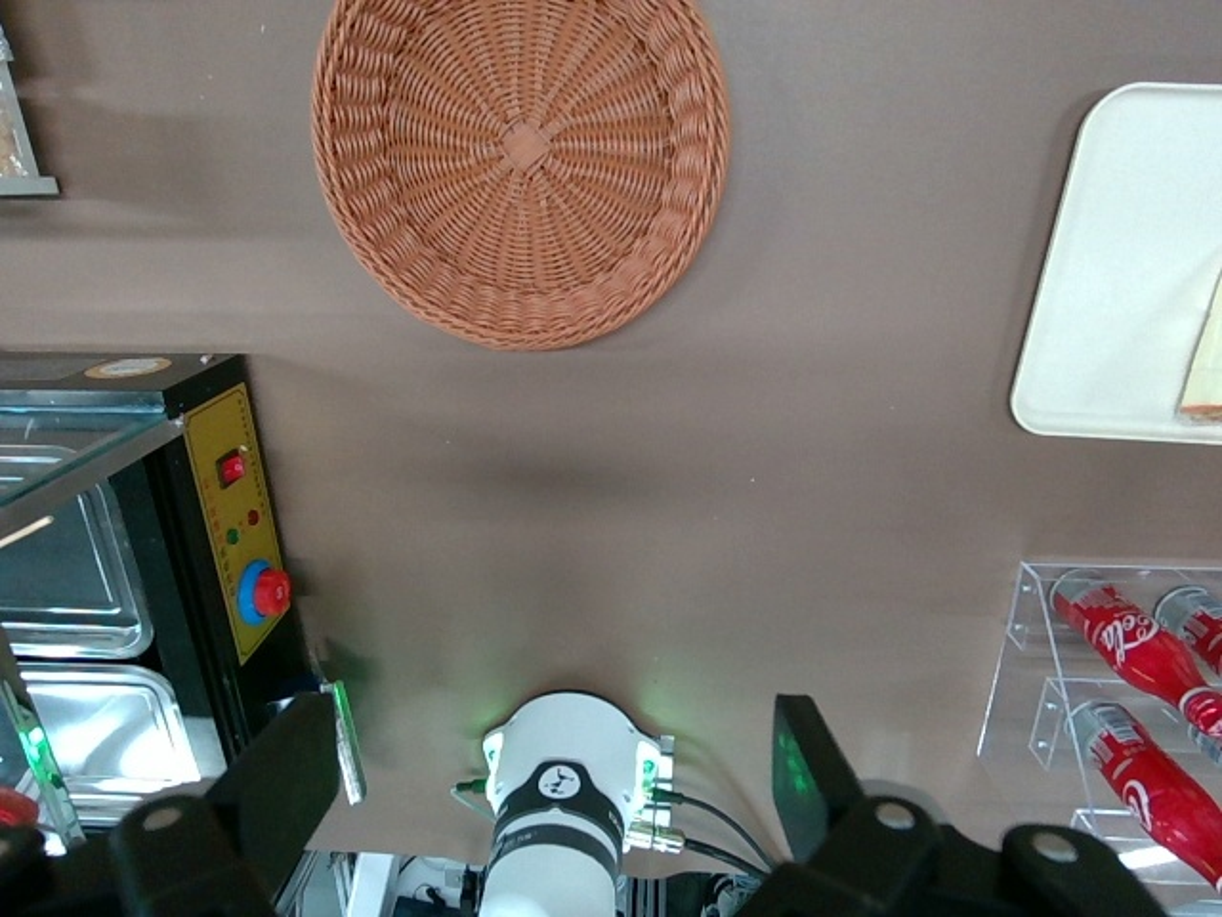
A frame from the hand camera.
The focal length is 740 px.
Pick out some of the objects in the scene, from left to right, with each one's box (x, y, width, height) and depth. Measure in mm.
silver metal tray: [0, 443, 153, 216]; 631 mm
black toaster oven: [0, 353, 317, 474]; 613 mm
silver metal tray: [21, 663, 179, 162]; 685 mm
round wicker basket: [313, 0, 416, 350]; 563 mm
clear acrylic bottle rack: [978, 562, 244, 353]; 721 mm
white rectangular tray: [1012, 84, 210, 359]; 573 mm
red soda bottle: [1050, 569, 172, 168]; 574 mm
red soda bottle: [1067, 701, 155, 193]; 543 mm

